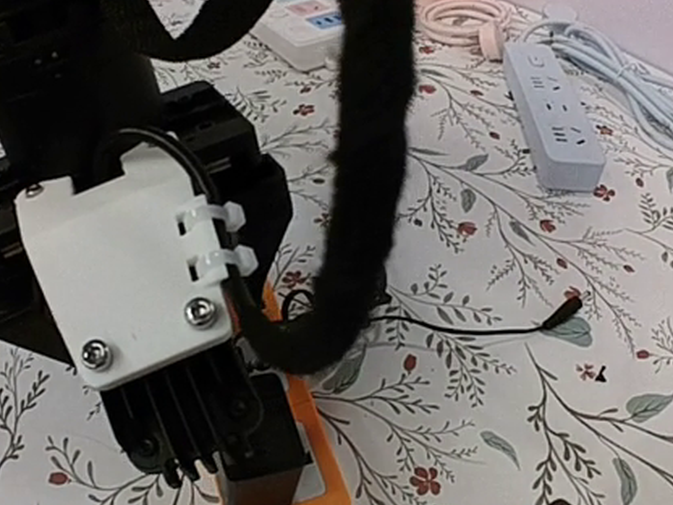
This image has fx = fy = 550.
Taking depth into account, pixel 492,347 and pixel 521,250 are 7.4 centimetres apart.
The distance from the camera to pixel 296,20 is 48.7 centimetres.
Along the optical axis, pixel 521,250 lies beyond pixel 589,398 by 7.0 centimetres.
Measured in 3D, the distance from pixel 296,20 to pixel 521,394 is 38.9 centimetres.
From the viewpoint of this photo, pixel 492,347 is 27.6 centimetres away.
